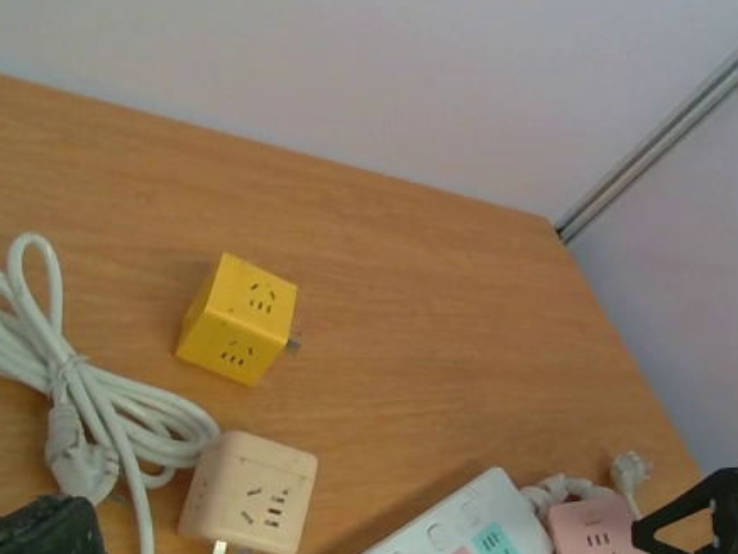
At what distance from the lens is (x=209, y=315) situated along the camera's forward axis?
428 mm

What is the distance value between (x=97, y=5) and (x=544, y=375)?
0.534 meters

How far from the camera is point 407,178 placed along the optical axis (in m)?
0.805

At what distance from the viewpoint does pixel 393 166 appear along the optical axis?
78.1 cm

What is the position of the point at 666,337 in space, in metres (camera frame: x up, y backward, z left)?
(-0.081, -0.861, -0.397)

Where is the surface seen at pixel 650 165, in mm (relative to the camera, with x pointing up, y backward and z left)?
(155, -904, -392)

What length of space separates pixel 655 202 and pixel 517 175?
8.07 inches

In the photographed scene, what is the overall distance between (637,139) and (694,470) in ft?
1.438

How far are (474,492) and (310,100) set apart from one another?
1.324 ft

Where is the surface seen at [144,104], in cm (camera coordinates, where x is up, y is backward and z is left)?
(15.5, -61.1, 20.1)

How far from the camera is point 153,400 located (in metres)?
0.408

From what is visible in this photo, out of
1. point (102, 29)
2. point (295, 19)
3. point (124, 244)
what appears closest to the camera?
point (124, 244)

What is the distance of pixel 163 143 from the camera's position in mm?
596

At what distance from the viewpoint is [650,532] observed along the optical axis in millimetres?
400

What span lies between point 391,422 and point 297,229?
20.4cm

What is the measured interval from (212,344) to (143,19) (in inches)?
11.14

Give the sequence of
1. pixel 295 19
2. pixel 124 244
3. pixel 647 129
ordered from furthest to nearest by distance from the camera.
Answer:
pixel 647 129 → pixel 295 19 → pixel 124 244

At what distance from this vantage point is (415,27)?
25.00 inches

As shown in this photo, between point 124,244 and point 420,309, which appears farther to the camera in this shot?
point 420,309

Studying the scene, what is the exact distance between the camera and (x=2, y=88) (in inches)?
20.97

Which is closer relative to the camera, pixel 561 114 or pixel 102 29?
pixel 102 29

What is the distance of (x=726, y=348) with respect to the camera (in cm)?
79.8
